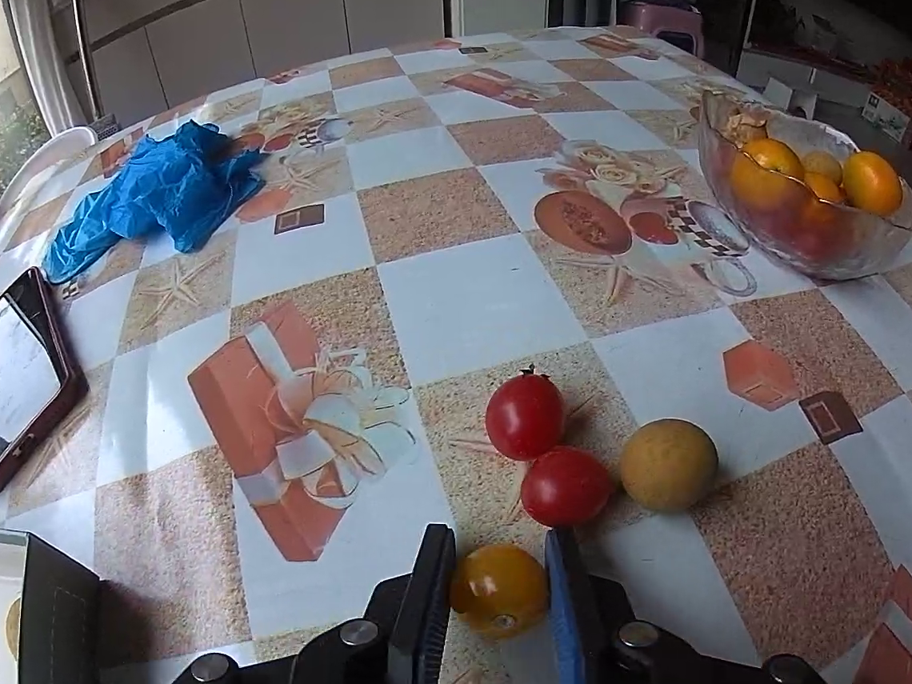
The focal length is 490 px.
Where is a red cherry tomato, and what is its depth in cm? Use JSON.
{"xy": [568, 486], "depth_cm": 12.1}
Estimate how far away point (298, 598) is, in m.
0.119
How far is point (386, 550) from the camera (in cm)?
12.8
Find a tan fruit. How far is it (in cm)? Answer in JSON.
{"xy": [670, 457], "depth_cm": 12.1}
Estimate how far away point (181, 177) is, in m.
0.208
